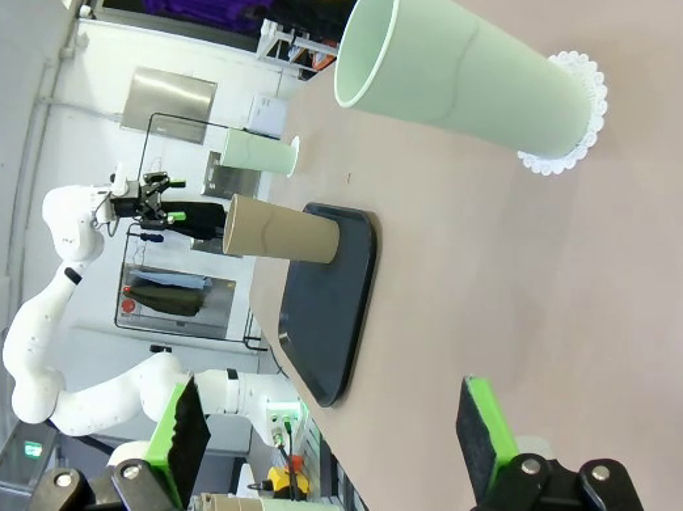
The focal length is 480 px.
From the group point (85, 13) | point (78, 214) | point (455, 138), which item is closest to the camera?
point (455, 138)

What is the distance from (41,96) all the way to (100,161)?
0.855 metres

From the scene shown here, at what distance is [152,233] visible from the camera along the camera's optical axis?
4195 mm

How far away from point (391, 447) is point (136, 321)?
4.328 metres

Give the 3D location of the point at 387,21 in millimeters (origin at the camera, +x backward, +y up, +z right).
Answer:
(-288, 154, 31)

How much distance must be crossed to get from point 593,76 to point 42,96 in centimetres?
451.8

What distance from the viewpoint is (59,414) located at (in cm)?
91.7

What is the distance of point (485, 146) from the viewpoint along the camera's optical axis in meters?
0.399

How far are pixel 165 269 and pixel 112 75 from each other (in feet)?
6.408

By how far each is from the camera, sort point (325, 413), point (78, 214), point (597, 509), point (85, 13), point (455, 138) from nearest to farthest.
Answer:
1. point (597, 509)
2. point (455, 138)
3. point (325, 413)
4. point (78, 214)
5. point (85, 13)

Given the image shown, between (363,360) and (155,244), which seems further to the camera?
(155,244)

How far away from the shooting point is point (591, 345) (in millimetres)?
260

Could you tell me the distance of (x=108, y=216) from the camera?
977mm

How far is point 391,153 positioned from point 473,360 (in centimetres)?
30.1

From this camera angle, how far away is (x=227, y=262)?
4490mm

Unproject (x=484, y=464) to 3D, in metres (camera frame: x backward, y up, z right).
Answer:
(-0.108, -0.052, 0.036)

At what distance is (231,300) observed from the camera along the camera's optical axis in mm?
4552

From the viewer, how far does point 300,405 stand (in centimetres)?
110.0

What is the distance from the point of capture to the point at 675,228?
21.6cm

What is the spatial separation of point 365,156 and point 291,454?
737mm

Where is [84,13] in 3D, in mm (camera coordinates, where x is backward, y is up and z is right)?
(-3792, 2400, -2512)

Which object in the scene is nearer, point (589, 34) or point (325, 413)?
point (589, 34)

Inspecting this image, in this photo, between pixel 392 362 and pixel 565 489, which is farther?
pixel 392 362
